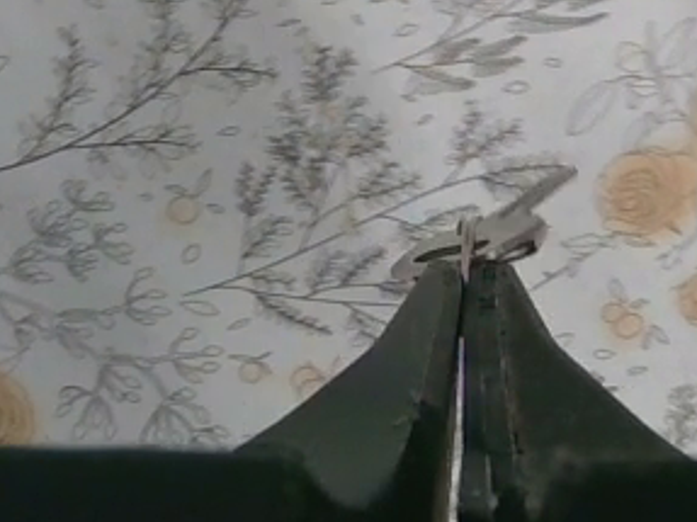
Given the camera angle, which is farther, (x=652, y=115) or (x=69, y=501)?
(x=652, y=115)

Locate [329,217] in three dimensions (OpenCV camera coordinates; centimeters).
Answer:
(-0.5, -1.4, 29.1)

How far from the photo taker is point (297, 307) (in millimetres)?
299

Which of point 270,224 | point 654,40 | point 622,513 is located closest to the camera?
point 622,513

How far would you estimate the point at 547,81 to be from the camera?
0.274 metres

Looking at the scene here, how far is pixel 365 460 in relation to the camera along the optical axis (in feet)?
0.246

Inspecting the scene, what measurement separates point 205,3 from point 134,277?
8.6cm

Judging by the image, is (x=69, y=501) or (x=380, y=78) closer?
(x=69, y=501)

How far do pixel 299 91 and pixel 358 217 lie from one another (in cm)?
4.2

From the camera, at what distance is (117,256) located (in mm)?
301

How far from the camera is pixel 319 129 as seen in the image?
11.22 inches

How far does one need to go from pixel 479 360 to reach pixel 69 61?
221 mm

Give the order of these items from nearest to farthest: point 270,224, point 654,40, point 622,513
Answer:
1. point 622,513
2. point 654,40
3. point 270,224

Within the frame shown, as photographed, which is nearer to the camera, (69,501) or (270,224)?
(69,501)

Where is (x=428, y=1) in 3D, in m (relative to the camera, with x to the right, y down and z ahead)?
(0.023, -0.076, 0.272)

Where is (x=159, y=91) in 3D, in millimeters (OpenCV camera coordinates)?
(-56, -51, 287)

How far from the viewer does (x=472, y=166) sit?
28.2cm

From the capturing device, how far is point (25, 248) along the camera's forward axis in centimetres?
30.3

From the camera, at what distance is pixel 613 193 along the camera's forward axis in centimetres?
28.0

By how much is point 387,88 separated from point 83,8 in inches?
3.62

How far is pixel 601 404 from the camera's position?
0.089m

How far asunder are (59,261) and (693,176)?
0.195 metres

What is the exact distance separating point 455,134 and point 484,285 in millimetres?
156
